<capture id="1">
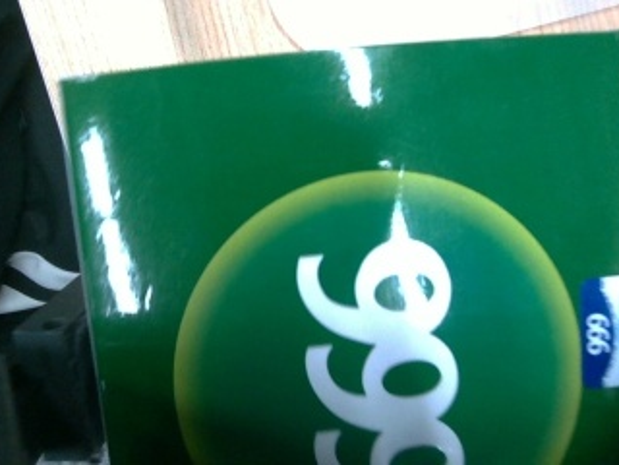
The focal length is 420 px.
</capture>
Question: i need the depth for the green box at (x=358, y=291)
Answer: Approx. 5.5 cm

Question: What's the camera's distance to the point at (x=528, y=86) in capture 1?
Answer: Approx. 5.4 cm

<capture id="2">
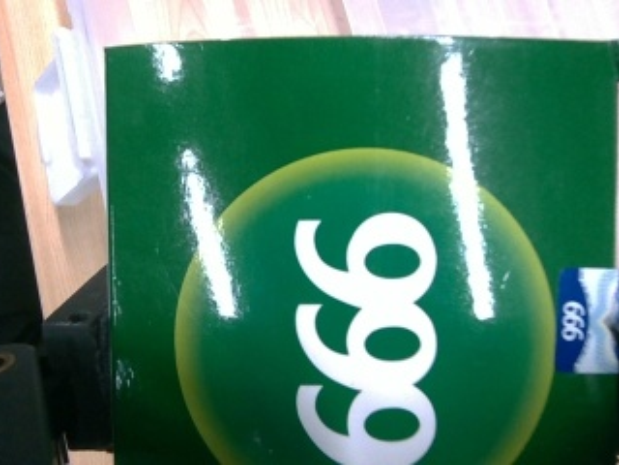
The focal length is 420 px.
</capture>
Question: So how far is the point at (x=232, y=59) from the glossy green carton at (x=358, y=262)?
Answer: Approx. 3.6 cm

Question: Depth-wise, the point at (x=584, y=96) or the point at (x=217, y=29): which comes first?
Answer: The point at (x=584, y=96)

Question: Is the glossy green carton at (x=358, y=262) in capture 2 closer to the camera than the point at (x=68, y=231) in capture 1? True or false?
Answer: True

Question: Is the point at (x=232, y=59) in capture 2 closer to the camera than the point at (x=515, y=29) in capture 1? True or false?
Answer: True

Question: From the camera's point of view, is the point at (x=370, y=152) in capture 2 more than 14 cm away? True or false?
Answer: False

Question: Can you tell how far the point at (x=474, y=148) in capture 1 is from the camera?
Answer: Approx. 5.4 cm

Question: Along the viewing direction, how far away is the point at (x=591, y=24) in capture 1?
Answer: Approx. 13.7 cm

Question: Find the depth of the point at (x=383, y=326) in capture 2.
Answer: Approx. 6.5 cm

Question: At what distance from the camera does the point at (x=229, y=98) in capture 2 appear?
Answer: Approx. 6.4 cm

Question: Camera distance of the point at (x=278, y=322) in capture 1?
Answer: Approx. 5.5 cm

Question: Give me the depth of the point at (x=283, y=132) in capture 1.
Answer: Approx. 5.3 cm

